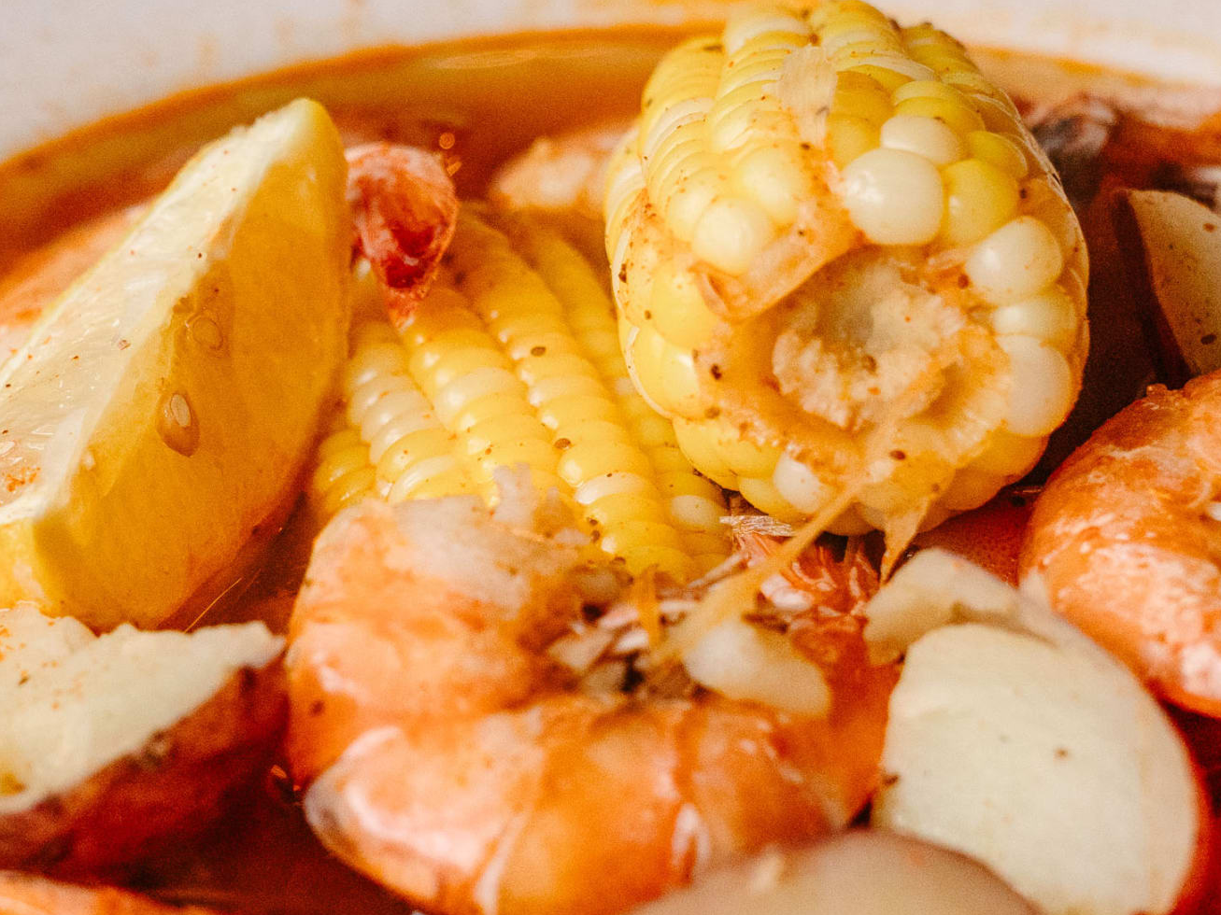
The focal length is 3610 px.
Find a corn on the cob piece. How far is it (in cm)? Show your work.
Location: (848, 272)
Edges: (733, 21), (956, 508)
Size in the image = sqrt((956 - 733)^2 + (508 - 21)^2) = 536 px
Physical size: about 5.1 cm
Distance = focal length * physical size / size in the image = 3610 * 5.1 / 536 = 34.3 cm
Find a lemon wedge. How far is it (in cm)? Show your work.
Location: (163, 393)
Edges: (6, 605), (335, 132)
Size in the image = sqrt((335 - 6)^2 + (605 - 132)^2) = 576 px
Physical size: about 5.6 cm
Distance = focal length * physical size / size in the image = 3610 * 5.6 / 576 = 35.1 cm
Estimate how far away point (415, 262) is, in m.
0.38
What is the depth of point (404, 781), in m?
0.31
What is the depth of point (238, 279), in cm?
35.5
